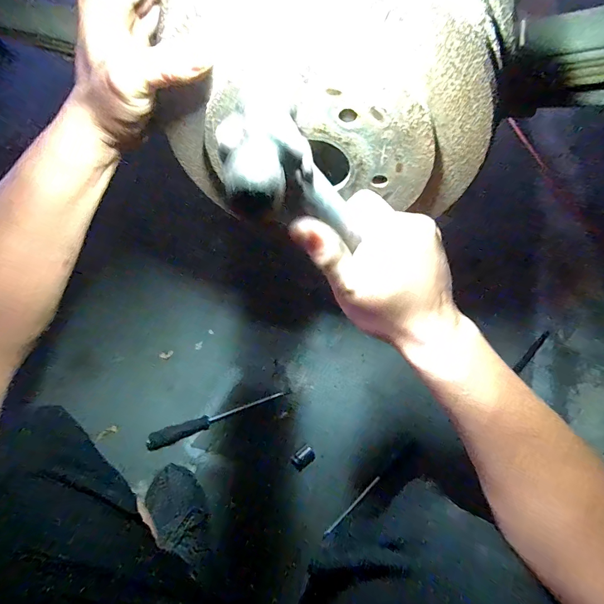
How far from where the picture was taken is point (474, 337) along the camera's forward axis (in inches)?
9.32

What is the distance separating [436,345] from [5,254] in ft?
1.096

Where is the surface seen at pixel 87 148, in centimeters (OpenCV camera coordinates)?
(-17.0, -12.1, 25.9)

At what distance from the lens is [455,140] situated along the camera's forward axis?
0.250 meters

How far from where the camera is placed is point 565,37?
0.365 meters

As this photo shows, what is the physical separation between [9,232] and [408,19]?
1.042ft

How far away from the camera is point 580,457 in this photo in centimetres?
20.8

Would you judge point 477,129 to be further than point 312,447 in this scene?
No

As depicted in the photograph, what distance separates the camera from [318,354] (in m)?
0.734

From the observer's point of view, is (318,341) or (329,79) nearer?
(329,79)

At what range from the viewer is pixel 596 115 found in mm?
401

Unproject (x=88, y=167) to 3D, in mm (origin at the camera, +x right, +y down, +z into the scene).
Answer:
(-174, -109, 266)

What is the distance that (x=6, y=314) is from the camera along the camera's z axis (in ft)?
0.866

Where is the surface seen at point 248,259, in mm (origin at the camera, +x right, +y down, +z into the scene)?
(-126, -101, 778)

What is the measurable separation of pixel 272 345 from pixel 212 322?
0.150 m

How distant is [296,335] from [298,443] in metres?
0.226

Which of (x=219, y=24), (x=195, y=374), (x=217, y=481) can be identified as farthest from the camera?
(x=195, y=374)

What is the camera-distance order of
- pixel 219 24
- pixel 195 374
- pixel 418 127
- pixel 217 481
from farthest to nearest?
1. pixel 195 374
2. pixel 217 481
3. pixel 418 127
4. pixel 219 24

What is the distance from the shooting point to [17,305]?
0.880 feet

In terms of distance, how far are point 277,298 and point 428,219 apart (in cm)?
55.7

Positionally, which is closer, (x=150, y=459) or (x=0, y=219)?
(x=0, y=219)

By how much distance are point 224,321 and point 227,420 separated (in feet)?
0.714

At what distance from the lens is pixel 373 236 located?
0.735 feet
